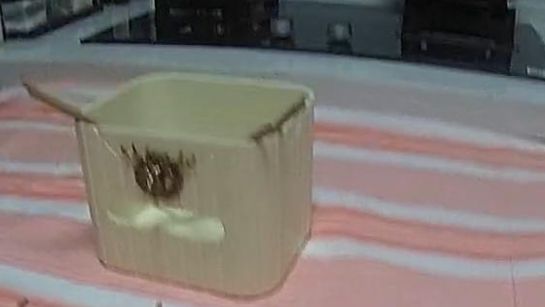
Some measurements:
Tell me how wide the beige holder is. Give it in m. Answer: Something like 0.171 meters.
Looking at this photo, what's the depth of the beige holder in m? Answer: Estimated at 0.397 meters.
